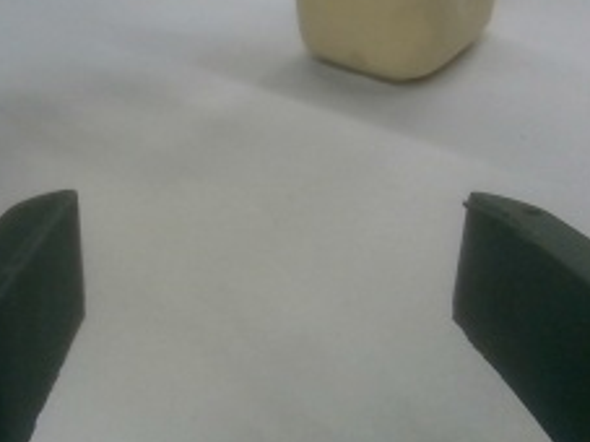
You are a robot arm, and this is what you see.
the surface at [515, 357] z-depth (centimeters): 9.1
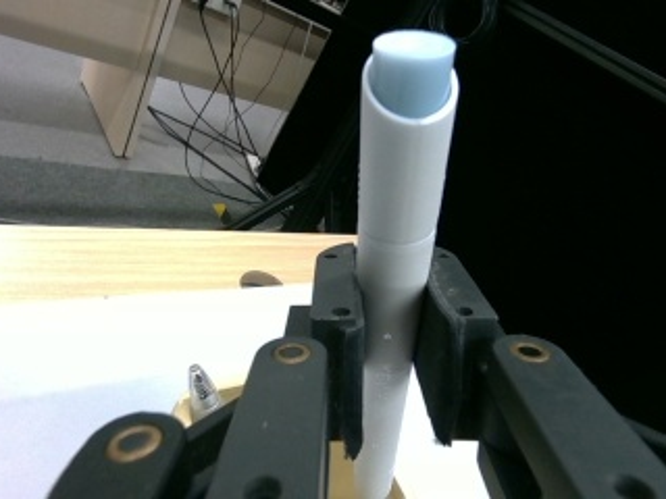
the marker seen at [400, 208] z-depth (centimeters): 7.5
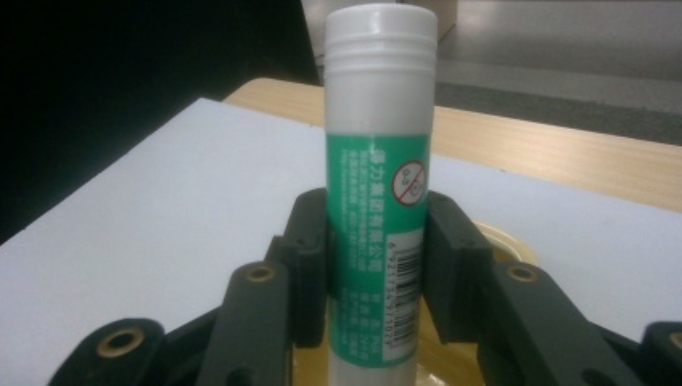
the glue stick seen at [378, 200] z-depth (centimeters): 7.8
